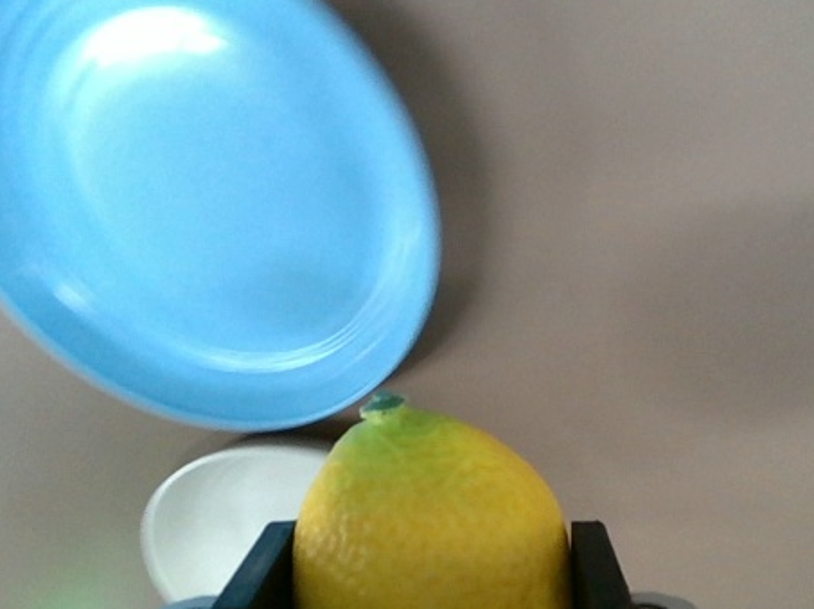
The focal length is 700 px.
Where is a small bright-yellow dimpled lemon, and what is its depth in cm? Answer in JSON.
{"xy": [432, 547], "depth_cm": 12.2}
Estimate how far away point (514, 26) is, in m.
0.219
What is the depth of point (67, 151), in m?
0.261
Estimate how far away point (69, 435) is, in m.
0.349
